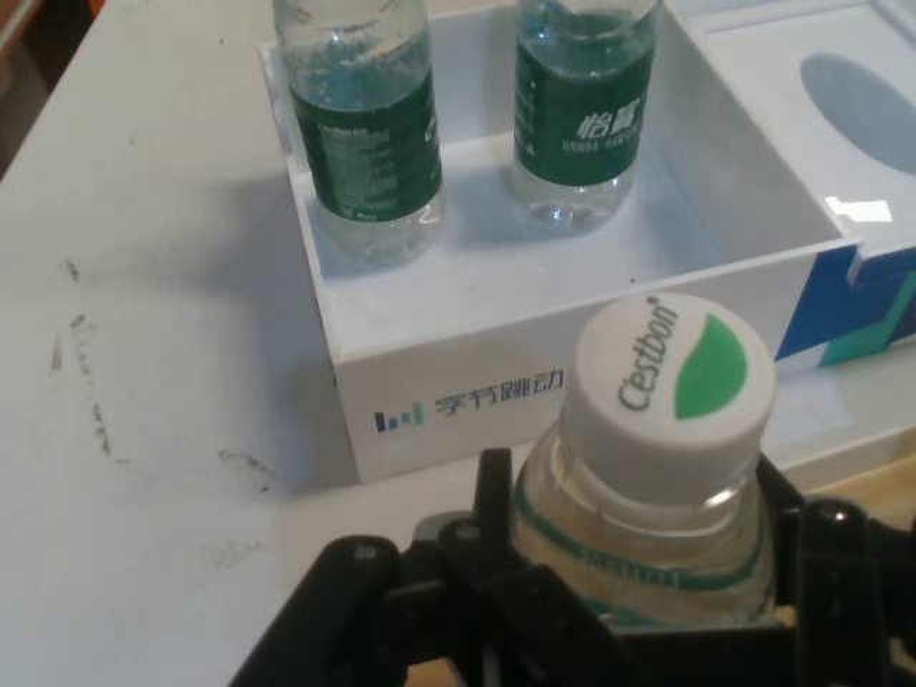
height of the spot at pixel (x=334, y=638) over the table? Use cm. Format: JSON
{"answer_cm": 19.2}
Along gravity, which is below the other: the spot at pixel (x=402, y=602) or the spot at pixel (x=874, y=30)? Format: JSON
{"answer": "spot at pixel (x=874, y=30)"}
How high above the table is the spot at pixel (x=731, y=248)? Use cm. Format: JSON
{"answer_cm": 1.5}
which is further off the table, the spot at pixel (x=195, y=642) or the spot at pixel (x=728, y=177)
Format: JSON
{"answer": "spot at pixel (x=728, y=177)"}
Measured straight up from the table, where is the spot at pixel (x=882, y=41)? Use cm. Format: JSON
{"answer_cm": 7.3}
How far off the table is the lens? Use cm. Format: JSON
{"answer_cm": 30.1}
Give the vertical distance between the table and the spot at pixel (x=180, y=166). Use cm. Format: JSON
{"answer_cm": 0.0}
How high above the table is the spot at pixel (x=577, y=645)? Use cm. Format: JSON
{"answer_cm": 20.2}
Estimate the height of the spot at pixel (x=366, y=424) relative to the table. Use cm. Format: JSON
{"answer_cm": 4.2}
